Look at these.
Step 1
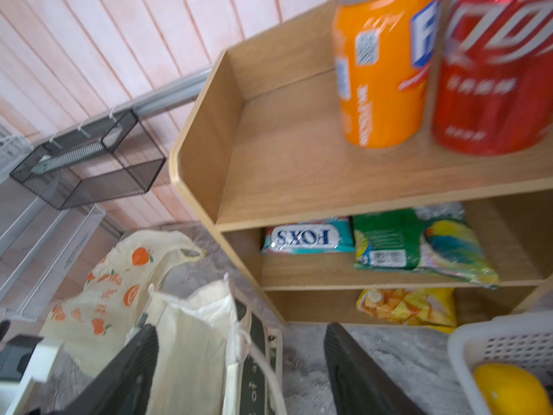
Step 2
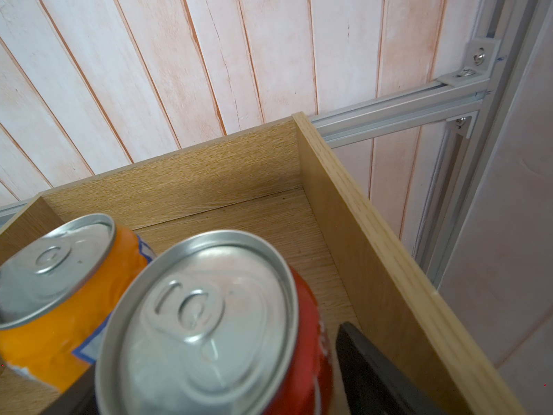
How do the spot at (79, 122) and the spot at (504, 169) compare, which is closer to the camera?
The spot at (79, 122)
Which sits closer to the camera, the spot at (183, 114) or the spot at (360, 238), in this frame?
The spot at (360, 238)
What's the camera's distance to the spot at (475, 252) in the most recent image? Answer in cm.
38.5cm
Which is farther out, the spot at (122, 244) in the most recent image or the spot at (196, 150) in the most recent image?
The spot at (196, 150) in the most recent image
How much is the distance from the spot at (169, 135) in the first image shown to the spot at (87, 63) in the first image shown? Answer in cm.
20.6cm
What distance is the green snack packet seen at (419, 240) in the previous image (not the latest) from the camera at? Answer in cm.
30.3cm
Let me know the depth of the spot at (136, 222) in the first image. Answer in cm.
80.3cm
